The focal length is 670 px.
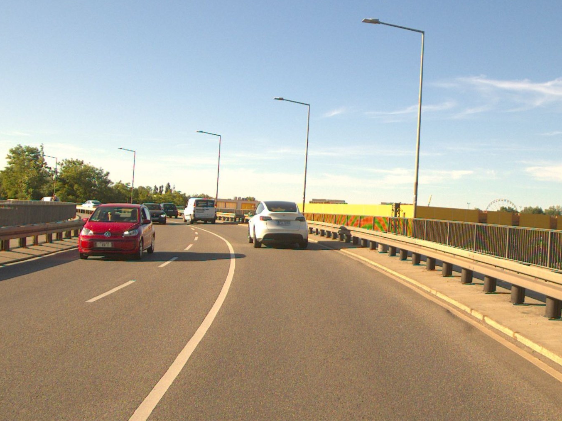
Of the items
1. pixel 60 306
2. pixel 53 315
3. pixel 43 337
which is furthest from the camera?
pixel 60 306

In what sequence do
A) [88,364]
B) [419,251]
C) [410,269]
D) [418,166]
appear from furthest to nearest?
[418,166], [419,251], [410,269], [88,364]

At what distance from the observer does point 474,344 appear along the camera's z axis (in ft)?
23.7

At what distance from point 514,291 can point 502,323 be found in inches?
77.3

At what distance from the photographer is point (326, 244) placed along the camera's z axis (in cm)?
2461

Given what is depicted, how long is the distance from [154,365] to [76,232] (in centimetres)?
2181

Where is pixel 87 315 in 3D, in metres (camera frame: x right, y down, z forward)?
(-2.52, 1.32, 9.03)

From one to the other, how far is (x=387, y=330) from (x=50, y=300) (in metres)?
5.36

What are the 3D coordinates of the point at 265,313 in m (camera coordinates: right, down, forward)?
(-0.21, 1.37, 9.38)

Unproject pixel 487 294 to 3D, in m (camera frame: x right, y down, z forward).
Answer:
(3.38, 1.32, 10.75)

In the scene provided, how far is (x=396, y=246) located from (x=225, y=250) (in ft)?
17.6

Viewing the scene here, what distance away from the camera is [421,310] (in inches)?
389

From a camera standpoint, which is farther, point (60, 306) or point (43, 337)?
point (60, 306)

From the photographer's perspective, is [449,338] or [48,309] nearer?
[449,338]

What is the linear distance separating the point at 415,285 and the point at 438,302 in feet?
7.58

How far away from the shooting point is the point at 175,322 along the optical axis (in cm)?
859

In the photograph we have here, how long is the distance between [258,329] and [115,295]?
3.63 meters

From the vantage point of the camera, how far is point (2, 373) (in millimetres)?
6067

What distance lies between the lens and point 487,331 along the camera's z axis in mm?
8107

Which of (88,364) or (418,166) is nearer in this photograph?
(88,364)

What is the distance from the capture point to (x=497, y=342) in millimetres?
7364

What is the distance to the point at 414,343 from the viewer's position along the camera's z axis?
727 centimetres

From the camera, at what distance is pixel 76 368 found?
626 cm
